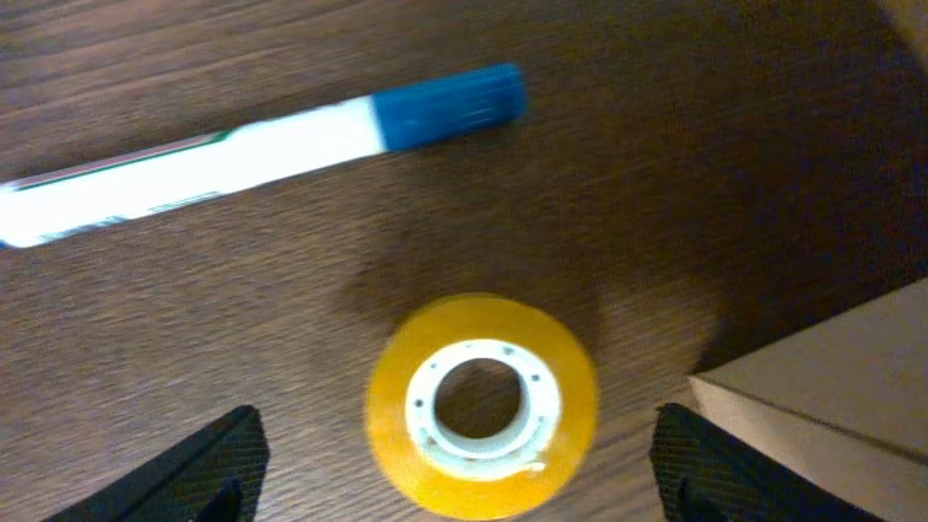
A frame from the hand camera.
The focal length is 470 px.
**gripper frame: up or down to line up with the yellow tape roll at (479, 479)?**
Go down.

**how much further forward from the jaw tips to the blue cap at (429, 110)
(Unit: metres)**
Approximately 0.056 m.

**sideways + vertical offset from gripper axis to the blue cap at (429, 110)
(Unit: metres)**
Go 0.008 m left and 0.054 m up.

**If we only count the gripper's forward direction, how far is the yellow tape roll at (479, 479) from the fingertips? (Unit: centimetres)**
0.8 cm more.

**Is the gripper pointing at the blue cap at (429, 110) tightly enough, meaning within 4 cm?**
No.

